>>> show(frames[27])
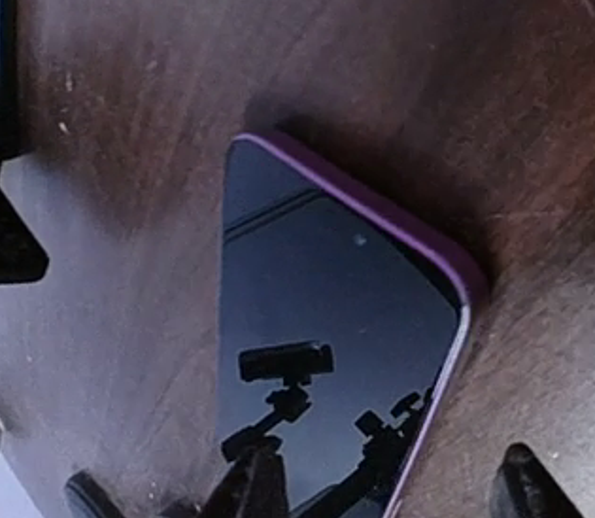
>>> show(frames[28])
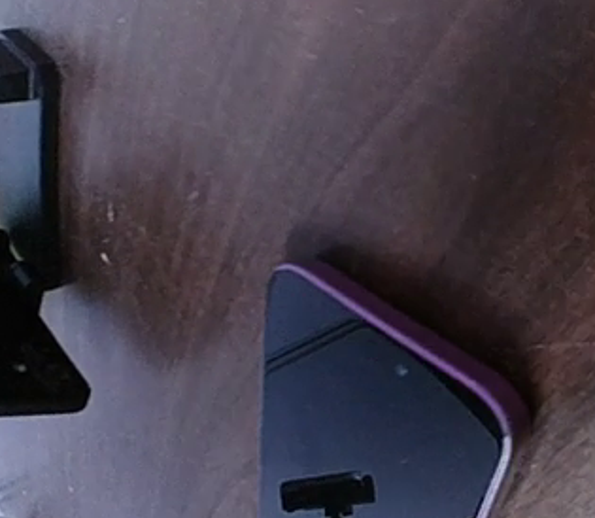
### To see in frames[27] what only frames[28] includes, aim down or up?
up

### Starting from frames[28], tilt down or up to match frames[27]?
down

